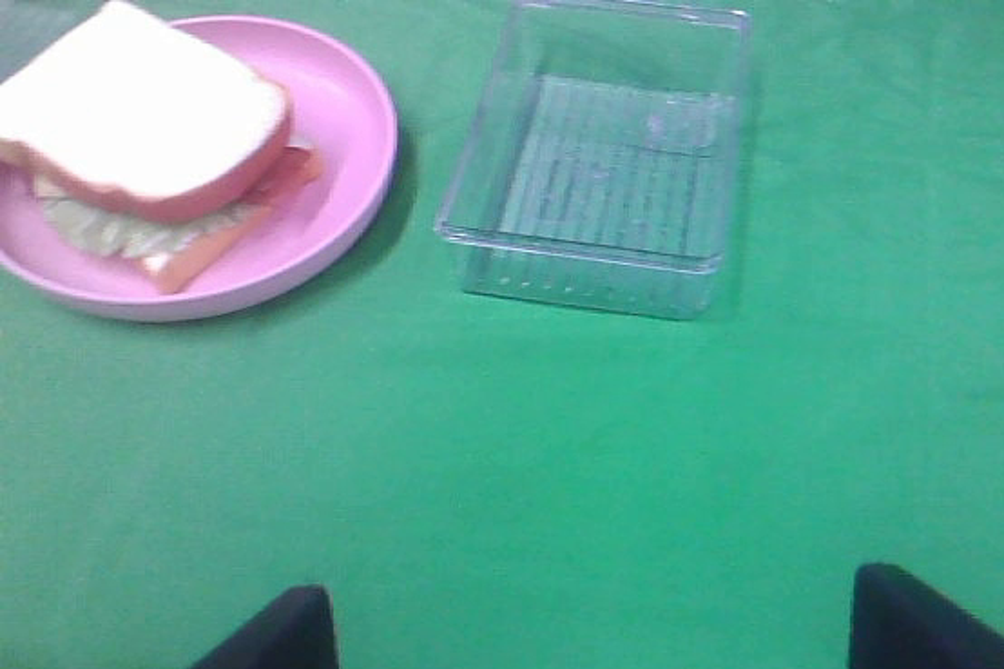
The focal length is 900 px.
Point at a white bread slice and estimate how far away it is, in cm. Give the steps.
Location: (131, 113)
Edge pixels: (29, 64), (257, 178)
Size in pixels = sqrt((257 - 29)^2 + (178 - 64)^2) = 255 px
Physical size: about 12.1 cm
Depth = focal length * physical size / size in pixels = 900 * 12.1 / 255 = 42.7 cm
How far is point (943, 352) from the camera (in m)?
0.435
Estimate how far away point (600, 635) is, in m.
0.352
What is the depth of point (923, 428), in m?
0.411
